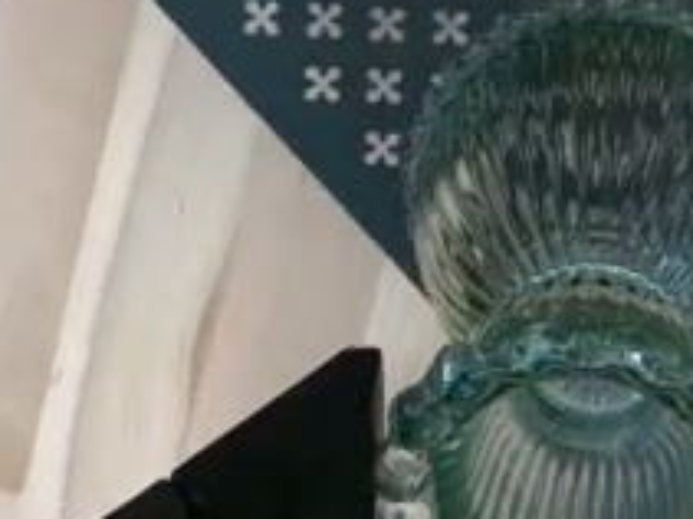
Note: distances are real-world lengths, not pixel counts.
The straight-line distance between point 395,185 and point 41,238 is 0.185 m.
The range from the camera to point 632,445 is 0.112 m.
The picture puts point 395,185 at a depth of 0.197 m.
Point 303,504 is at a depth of 0.074 m.
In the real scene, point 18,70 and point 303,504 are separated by 0.295 m, point to point.
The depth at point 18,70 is 0.341 m.
